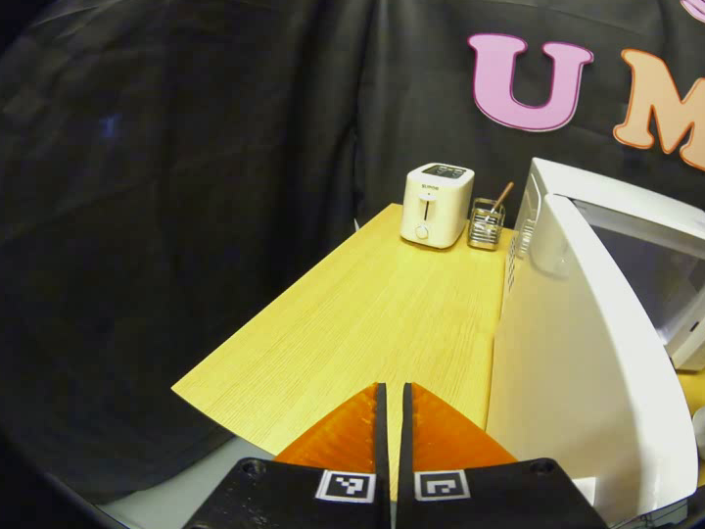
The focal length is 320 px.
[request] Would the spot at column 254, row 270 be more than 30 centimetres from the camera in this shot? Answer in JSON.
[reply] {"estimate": true}
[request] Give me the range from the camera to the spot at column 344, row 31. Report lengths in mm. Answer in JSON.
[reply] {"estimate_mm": 619}
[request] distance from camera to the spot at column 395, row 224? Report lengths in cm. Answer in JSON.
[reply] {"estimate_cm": 74.1}
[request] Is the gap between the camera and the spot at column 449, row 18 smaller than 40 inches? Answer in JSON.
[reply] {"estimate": true}
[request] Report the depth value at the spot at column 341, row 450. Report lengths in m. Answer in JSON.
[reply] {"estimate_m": 0.088}
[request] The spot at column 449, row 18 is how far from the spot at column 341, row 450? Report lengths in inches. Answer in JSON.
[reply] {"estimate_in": 38.7}
